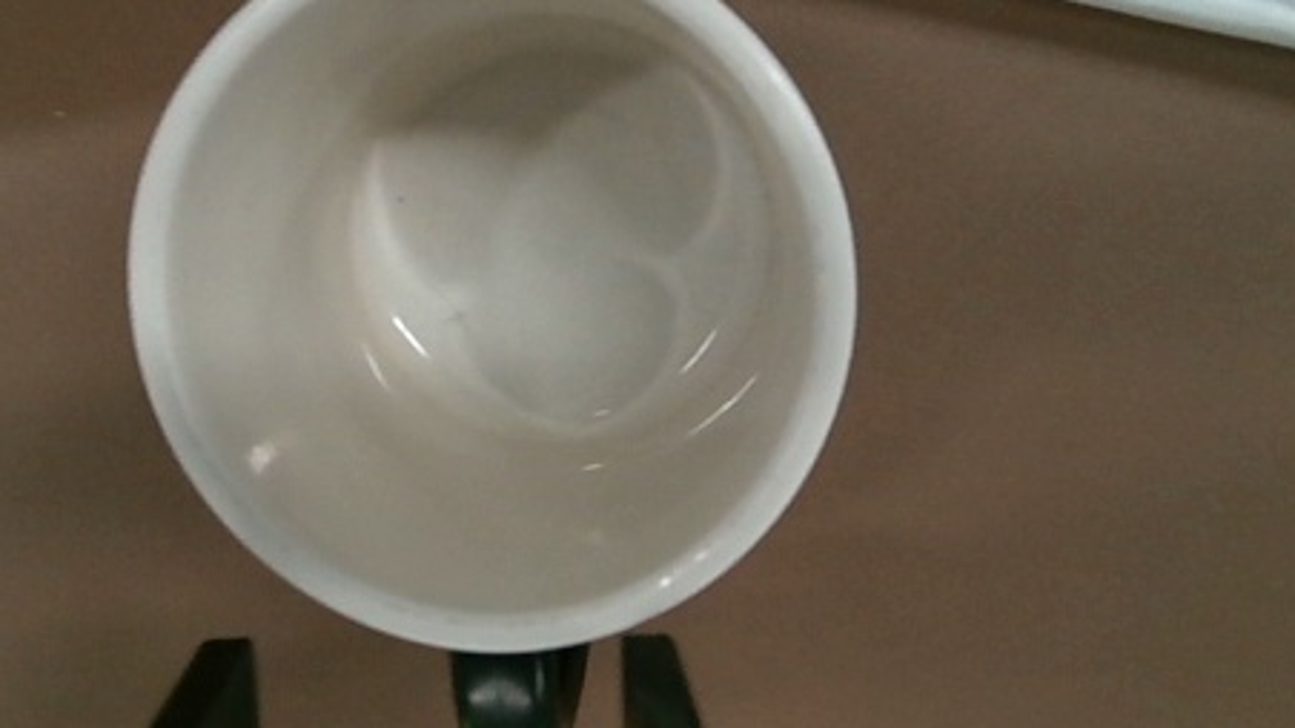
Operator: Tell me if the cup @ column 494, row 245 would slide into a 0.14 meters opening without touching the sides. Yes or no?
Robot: Yes.
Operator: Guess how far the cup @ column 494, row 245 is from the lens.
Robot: Depth: 20.0 centimeters.
